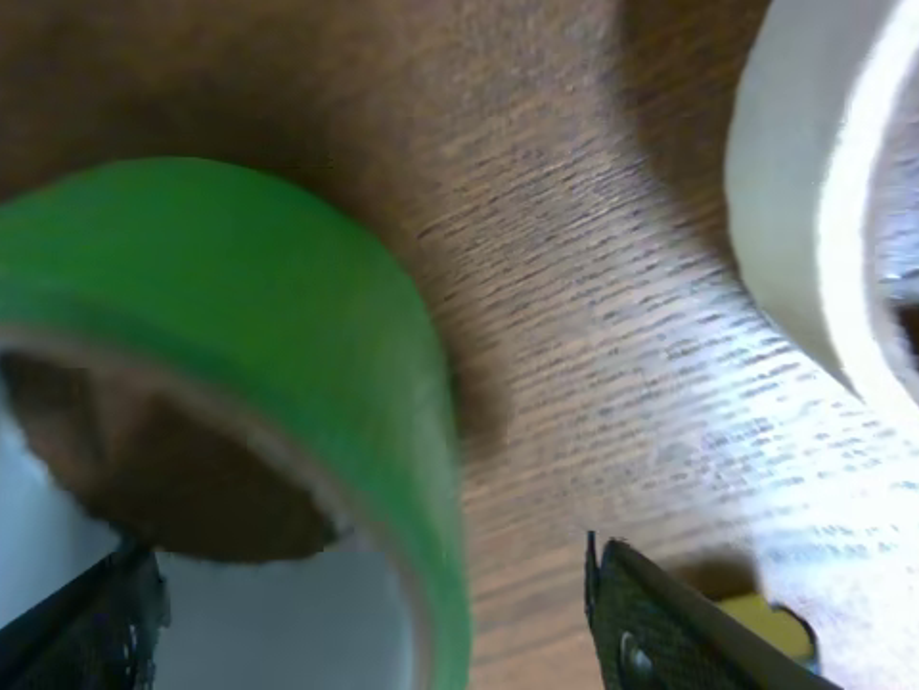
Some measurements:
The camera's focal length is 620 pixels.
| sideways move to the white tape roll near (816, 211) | right: 0.05 m |
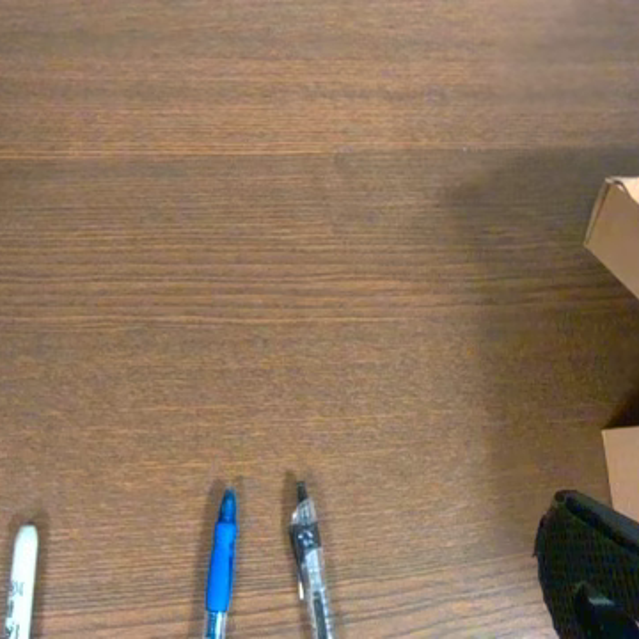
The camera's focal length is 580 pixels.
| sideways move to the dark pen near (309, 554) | right: 0.02 m |
